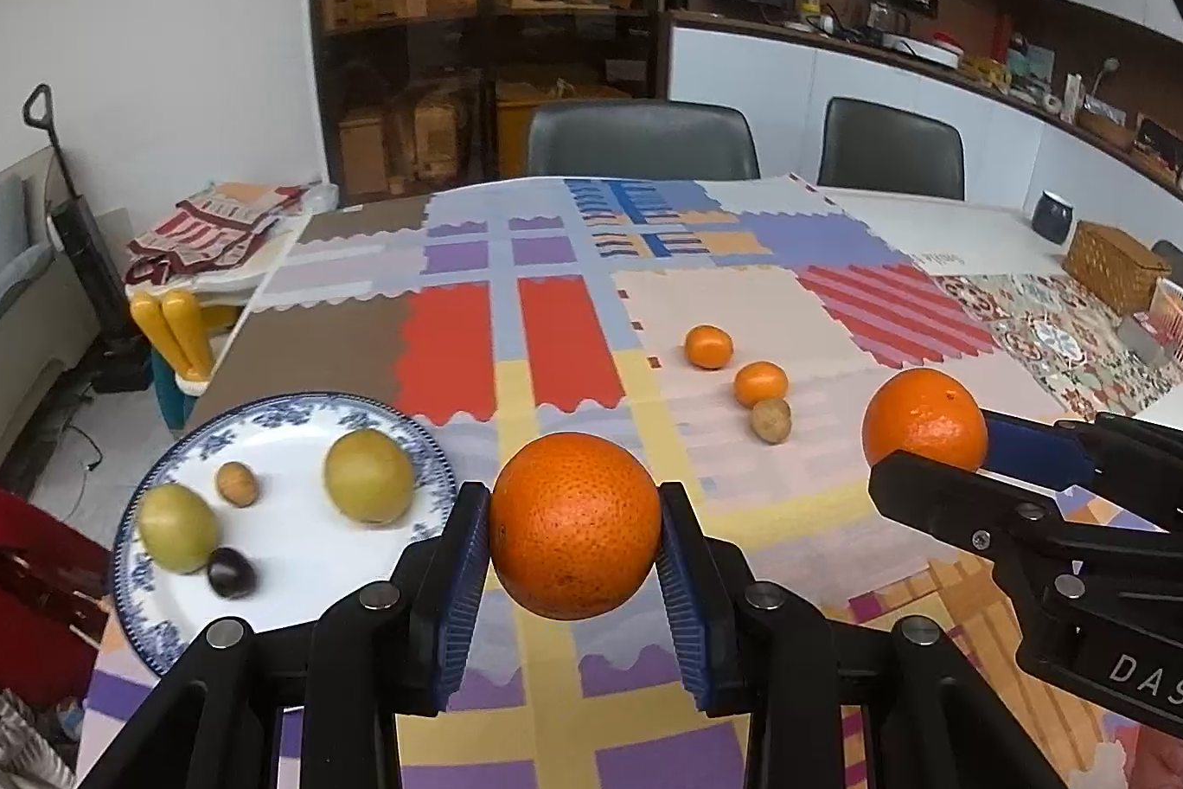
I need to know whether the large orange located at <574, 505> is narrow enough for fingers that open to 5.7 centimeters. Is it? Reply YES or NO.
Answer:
YES.
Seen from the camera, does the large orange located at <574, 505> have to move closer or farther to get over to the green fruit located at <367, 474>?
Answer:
farther
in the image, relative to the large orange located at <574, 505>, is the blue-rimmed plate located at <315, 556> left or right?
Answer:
left
